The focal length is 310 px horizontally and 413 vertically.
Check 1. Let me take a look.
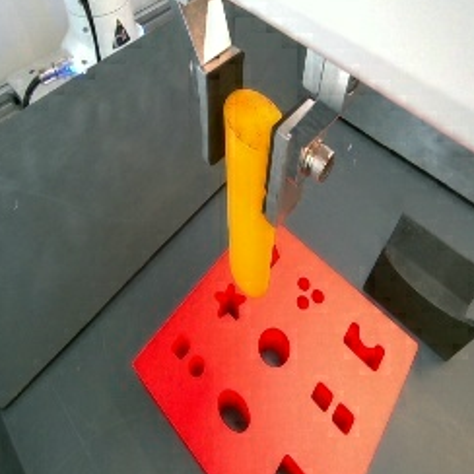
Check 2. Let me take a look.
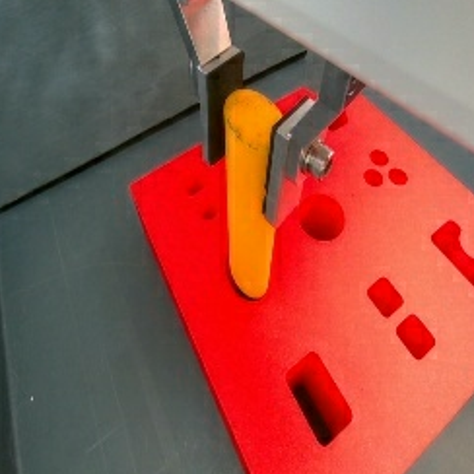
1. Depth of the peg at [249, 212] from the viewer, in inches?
About 6.0 inches.
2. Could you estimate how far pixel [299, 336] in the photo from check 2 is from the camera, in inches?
About 7.6 inches.
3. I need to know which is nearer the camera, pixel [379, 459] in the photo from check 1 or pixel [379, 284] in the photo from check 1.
Pixel [379, 459] in the photo from check 1.
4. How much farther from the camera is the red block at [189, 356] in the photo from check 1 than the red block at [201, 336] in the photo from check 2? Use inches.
5.6 inches.
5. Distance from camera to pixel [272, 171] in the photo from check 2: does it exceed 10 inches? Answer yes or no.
No.
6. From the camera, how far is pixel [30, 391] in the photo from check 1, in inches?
About 14.2 inches.
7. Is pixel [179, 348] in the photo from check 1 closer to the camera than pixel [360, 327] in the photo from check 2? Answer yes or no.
No.
